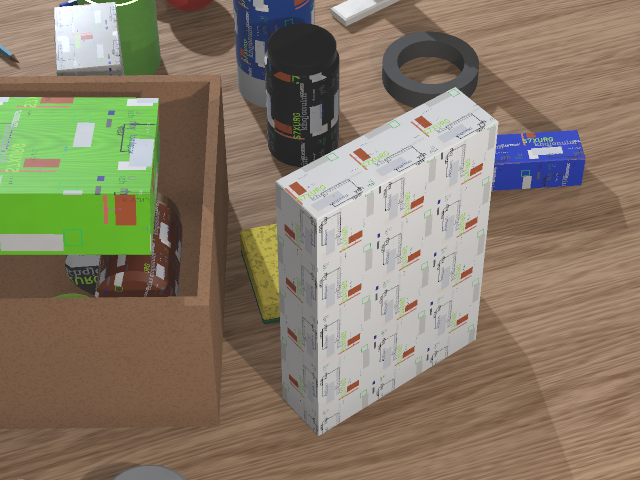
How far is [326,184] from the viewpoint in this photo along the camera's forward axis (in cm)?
126.6

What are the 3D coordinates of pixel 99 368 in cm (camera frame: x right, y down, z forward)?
(-19.5, 11.4, 139.0)

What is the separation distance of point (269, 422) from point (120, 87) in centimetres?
35.9

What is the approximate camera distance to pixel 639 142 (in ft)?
5.630

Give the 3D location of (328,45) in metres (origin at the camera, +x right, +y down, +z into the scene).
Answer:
(0.009, -0.199, 1.608)

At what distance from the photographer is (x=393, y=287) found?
1371mm

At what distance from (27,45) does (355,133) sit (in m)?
0.410

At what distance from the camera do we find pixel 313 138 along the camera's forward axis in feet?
5.431

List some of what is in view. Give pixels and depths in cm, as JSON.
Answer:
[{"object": "jar", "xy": [302, 93], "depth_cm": 160.8}]

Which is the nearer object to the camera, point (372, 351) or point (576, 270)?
point (372, 351)

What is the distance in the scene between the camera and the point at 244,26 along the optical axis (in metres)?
1.689

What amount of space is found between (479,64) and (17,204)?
2.220 feet

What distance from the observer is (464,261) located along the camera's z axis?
142.1cm

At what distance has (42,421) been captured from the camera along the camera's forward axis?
4.740ft

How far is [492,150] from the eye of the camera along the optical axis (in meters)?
1.339

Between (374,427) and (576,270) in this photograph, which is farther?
(576,270)

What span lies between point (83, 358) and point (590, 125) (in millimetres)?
660

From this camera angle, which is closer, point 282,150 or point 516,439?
point 516,439
